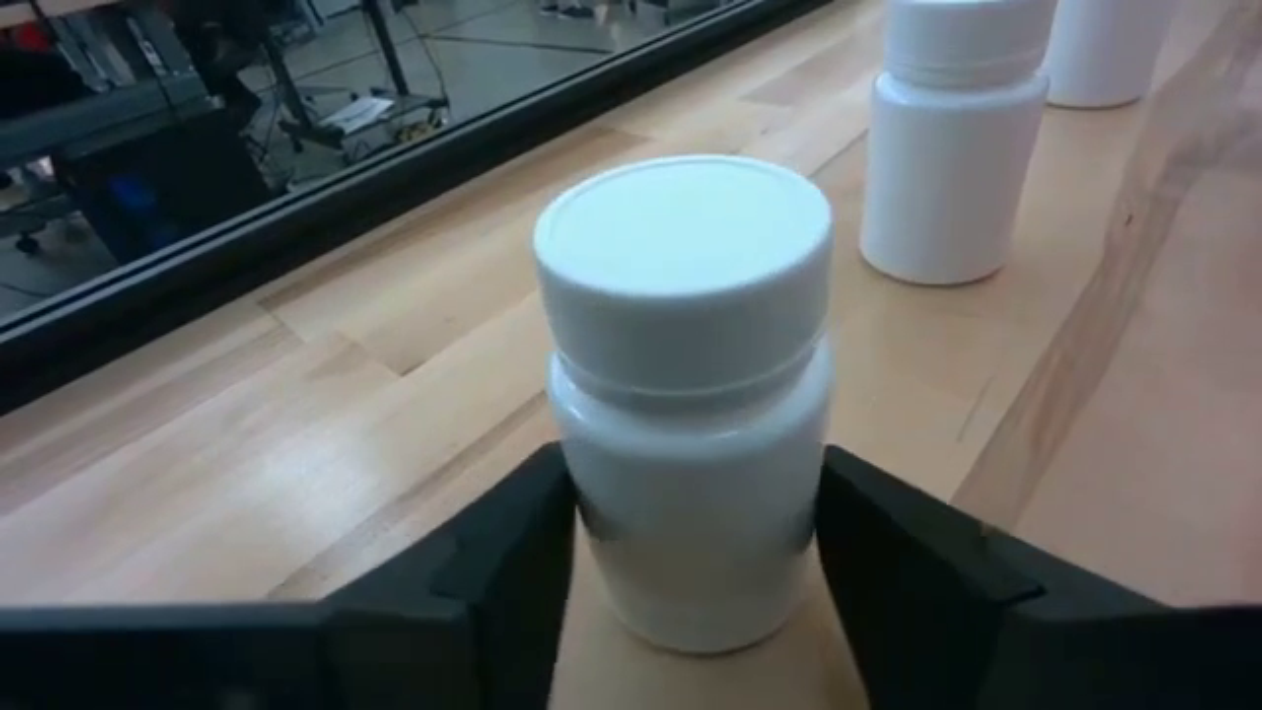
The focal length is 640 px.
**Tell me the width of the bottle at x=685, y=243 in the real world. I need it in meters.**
~0.034m

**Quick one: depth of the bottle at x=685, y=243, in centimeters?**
~6.8cm

